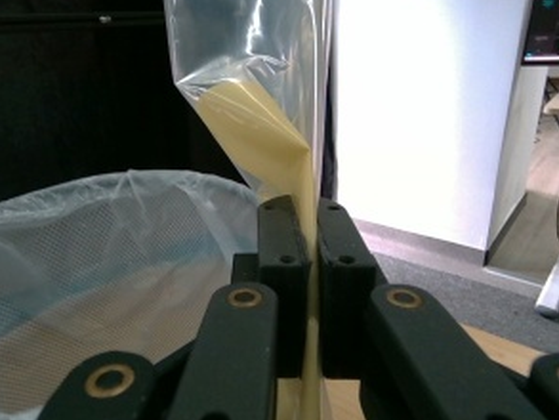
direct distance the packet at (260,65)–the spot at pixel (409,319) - 9 centimeters
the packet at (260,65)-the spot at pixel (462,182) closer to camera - the packet at (260,65)
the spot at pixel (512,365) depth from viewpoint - 49 centimeters
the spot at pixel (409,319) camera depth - 7 centimeters
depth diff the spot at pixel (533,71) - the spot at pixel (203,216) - 136 centimeters
